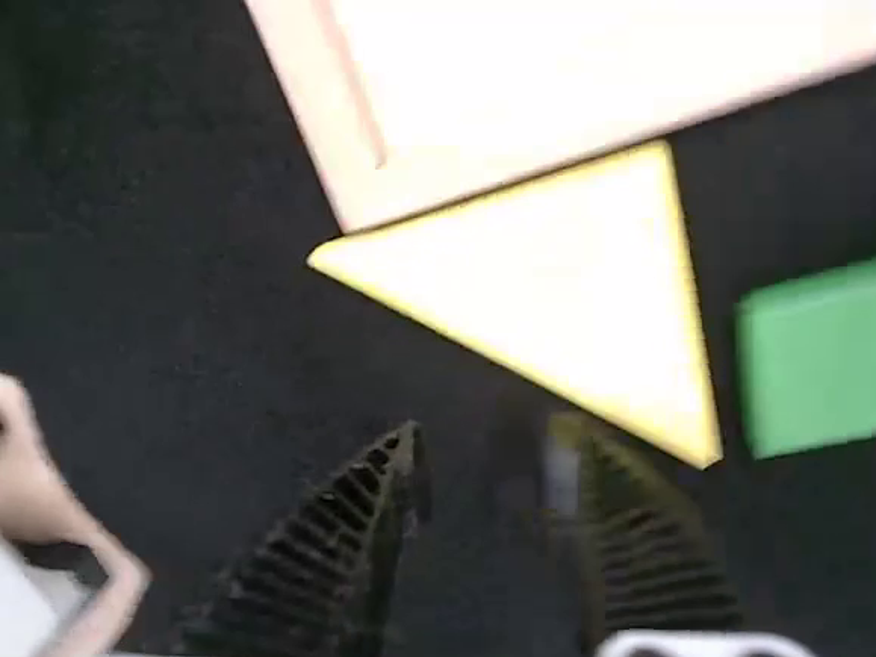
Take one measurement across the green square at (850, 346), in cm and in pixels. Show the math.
Real span ≈ 3.8 cm
Edges: (833, 269), (870, 436)
Span in pixels = √((870 − 833)² + (436 − 269)²) = 171 px
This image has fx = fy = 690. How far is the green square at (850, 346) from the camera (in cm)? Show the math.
Depth = focal length × real span / span in pixels = 690 × 3.8 / 171 = 15.3 cm
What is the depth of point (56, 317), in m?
0.152
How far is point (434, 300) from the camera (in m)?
0.148
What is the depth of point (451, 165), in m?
0.134
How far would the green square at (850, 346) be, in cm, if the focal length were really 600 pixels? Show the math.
Depth = focal length × real span / span in pixels = 600 × 3.8 / 171 = 13.3 cm
